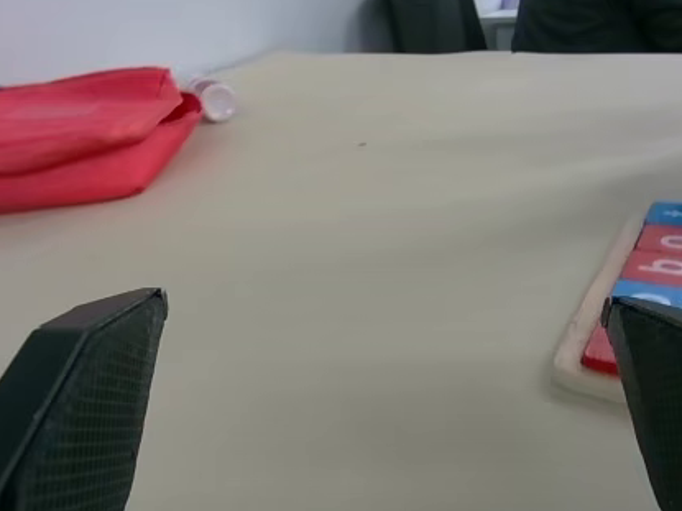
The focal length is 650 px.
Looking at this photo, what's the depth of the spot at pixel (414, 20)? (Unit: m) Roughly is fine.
~1.14 m
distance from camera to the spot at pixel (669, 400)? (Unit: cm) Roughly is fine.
~8 cm
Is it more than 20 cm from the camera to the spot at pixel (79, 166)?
Yes
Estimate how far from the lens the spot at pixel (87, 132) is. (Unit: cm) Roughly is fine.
~44 cm
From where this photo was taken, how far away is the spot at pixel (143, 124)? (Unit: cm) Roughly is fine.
~46 cm
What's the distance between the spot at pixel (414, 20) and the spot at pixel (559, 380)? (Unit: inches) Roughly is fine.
~41 in
